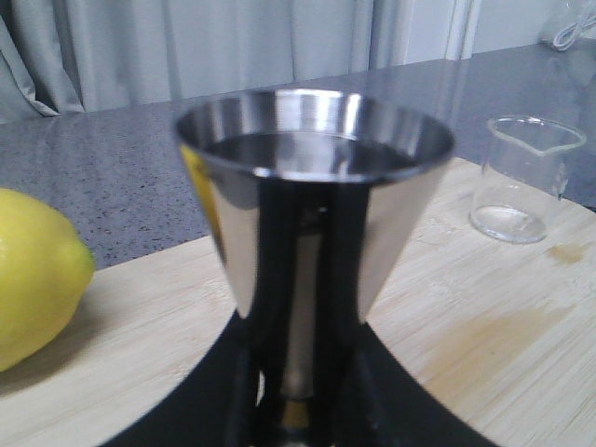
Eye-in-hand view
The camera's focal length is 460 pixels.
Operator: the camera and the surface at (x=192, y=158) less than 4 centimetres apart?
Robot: nope
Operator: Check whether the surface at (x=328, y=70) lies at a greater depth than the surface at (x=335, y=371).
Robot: yep
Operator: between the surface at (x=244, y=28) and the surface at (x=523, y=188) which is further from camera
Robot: surface at (x=244, y=28)
